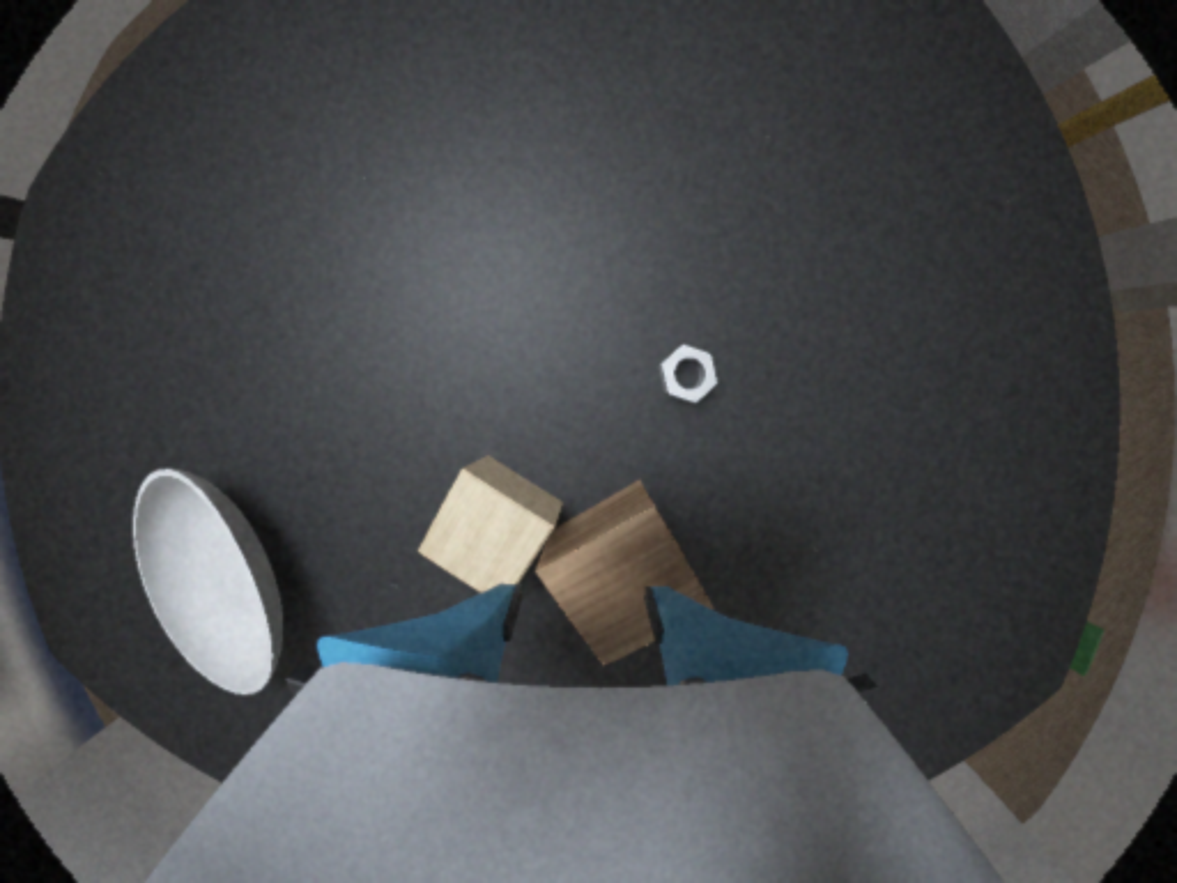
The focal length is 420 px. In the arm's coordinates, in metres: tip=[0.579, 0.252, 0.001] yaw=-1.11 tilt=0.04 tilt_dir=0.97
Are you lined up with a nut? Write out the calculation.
Nut: at (702, 373)
Where the gripper would land: (584, 586)
Offset right in the image ≈ 0.044 m
Offset up in the image ≈ 0.071 m
Image right, in the arm's axes = (cos(yaw), sin(yaw)) = (cos(-1.11), sin(-1.11)) = (0.445, -0.896)
Image up, in the arm's axes = (-sin(yaw), cos(yaw)) = (0.896, 0.445)
Move = offset right × image right + offset up × image up = 0.044 × (0.445, -0.896) + 0.071 × (0.896, 0.445) = (0.083, -0.008) m
New position = tip + move = (0.579, 0.252) + (0.083, -0.008) = (0.662, 0.244) m
Distance to move = √(0.083² + (-0.008)²) = 0.083 m
Lined up (within 0.02 m)? 0.083 ≥ 0.02, so no
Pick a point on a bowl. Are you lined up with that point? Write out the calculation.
Bowl: at (208, 580)
Where the gripper would land: (584, 586)
Offset right in the image ≈ -0.236 m
Offset up in the image ≈ -0.049 m
Image right, in the arm's axes = (cos(yaw), sin(yaw)) = (cos(-1.11), sin(-1.11)) = (0.445, -0.896)
Image up, in the arm's axes = (-sin(yaw), cos(yaw)) = (0.896, 0.445)
Move = offset right × image right + offset up × image up = -0.236 × (0.445, -0.896) + (-0.049) × (0.896, 0.445) = (-0.149, 0.190) m
New position = tip + move = (0.579, 0.252) + (-0.149, 0.190) = (0.430, 0.442) m
Distance to move = √((-0.149)² + 0.190²) = 0.241 m
Lined up (within 0.02 m)? 0.241 ≥ 0.02, so no
